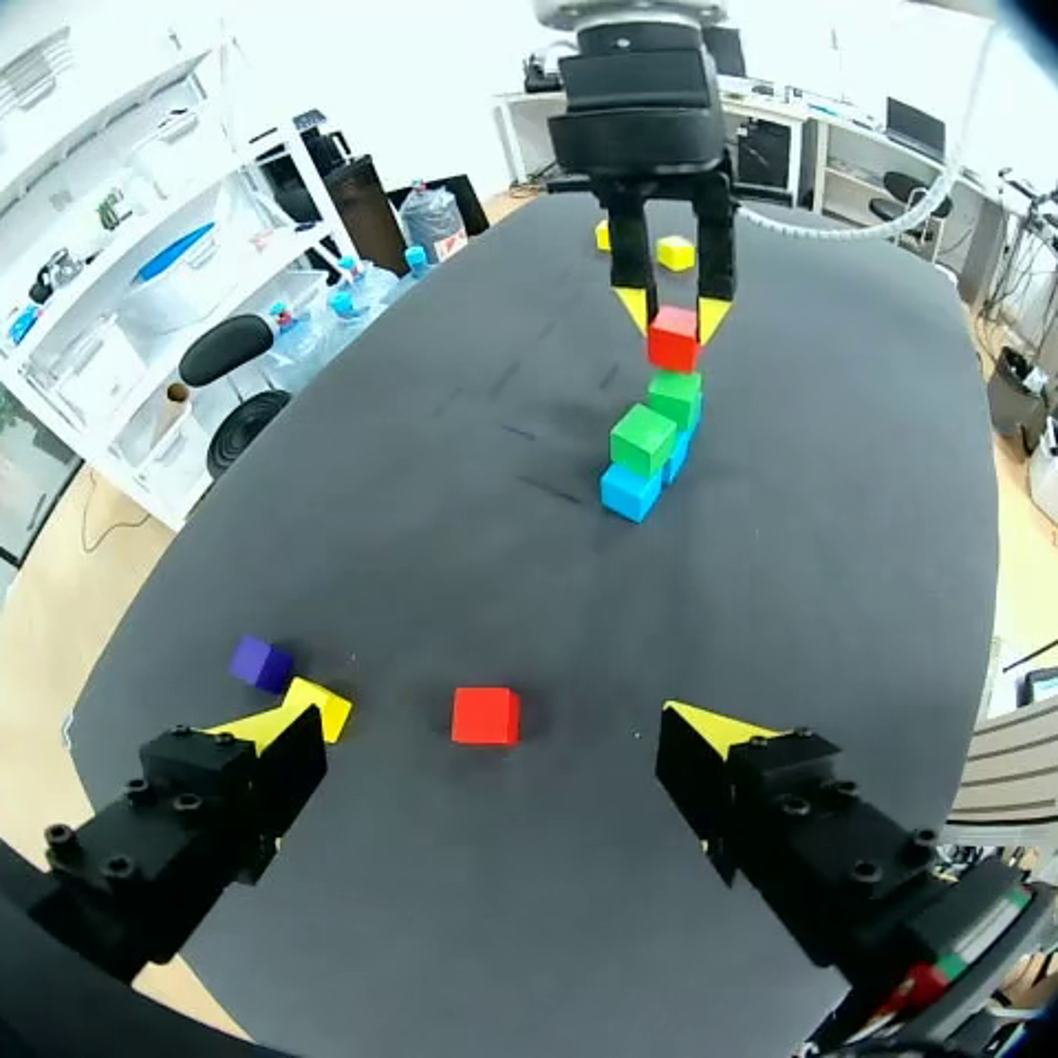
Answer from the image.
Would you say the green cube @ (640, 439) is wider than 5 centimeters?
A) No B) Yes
A)
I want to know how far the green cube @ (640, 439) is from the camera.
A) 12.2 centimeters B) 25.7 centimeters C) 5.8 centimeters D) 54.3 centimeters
B)
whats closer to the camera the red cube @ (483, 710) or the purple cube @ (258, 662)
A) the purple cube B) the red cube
B)
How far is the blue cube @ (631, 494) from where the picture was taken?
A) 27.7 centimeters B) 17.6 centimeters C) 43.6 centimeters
A)
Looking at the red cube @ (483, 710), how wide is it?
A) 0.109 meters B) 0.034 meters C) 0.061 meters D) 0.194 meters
B)
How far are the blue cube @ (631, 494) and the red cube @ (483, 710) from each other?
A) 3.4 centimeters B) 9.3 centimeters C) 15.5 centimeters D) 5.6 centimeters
C)
